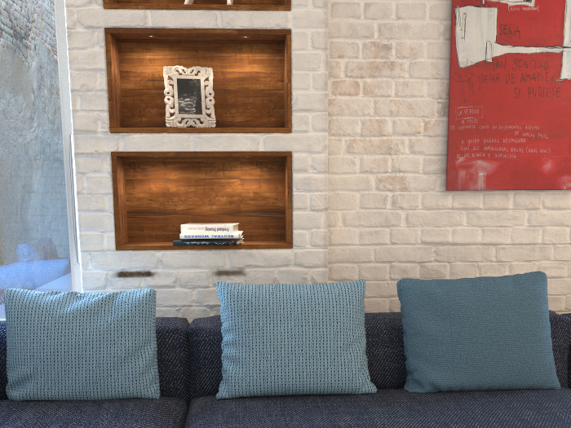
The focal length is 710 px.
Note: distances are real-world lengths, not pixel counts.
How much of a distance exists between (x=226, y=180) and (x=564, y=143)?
4.58 feet

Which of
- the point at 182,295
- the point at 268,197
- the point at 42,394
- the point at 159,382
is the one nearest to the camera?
the point at 42,394

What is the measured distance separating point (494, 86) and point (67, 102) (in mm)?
1713

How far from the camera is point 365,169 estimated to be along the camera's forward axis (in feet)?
9.77

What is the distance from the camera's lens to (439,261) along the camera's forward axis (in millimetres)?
3006

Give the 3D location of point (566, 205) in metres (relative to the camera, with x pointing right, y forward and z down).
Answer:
(1.19, 3.03, -0.03)

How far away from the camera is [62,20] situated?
2935 mm

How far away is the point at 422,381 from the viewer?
2.37m

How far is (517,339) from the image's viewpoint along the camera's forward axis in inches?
94.5

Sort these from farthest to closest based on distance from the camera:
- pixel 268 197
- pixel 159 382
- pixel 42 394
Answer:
1. pixel 268 197
2. pixel 159 382
3. pixel 42 394

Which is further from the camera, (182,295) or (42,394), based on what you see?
(182,295)

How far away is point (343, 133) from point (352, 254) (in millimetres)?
496

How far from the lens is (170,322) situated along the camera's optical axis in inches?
101

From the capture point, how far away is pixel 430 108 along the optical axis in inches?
118

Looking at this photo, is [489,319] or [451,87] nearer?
[489,319]

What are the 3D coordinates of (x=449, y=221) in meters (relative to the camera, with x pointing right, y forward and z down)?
(0.69, 3.00, 0.03)

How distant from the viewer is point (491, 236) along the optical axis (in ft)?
9.90

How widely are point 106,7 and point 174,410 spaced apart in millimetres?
1479

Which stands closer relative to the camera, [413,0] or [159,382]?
[159,382]

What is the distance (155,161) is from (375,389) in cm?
128

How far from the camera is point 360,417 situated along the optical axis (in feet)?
6.91

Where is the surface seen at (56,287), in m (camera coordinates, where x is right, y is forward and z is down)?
(-0.97, 3.03, 0.31)

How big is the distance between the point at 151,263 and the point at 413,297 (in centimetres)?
102
